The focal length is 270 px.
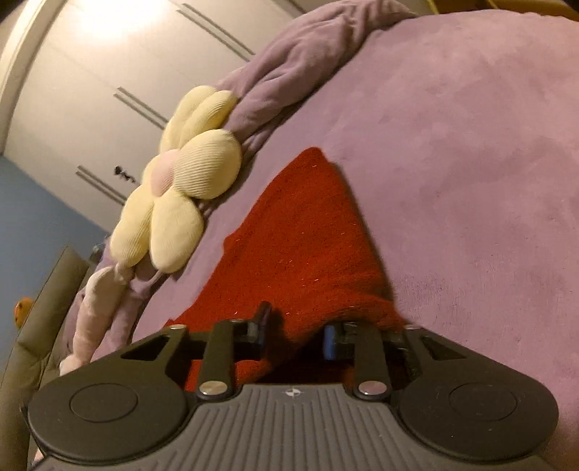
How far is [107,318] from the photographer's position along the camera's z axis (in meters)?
0.659

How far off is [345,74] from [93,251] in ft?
8.025

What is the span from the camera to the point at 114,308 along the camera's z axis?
0.656 m

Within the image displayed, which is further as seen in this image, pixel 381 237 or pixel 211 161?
pixel 211 161

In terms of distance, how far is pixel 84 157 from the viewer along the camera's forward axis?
5.680 feet

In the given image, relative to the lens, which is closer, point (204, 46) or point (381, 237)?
point (381, 237)

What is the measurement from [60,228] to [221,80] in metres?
2.203

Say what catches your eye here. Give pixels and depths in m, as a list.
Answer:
- pillow (180, 188): 0.553 m
- bed (470, 163): 0.137 m

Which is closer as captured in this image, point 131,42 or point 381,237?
point 381,237

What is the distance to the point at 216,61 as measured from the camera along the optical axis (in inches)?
60.86

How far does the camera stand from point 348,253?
149 millimetres

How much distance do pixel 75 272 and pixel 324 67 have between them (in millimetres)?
1985

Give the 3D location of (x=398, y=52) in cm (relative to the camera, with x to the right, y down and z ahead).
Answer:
(15.0, -27.5, 28.9)

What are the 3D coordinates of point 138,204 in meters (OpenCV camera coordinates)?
(-0.413, -0.112, 0.633)

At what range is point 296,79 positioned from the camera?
0.443 m

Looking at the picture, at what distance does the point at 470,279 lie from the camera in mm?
110

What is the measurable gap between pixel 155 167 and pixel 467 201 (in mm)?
742

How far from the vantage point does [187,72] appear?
5.084 feet
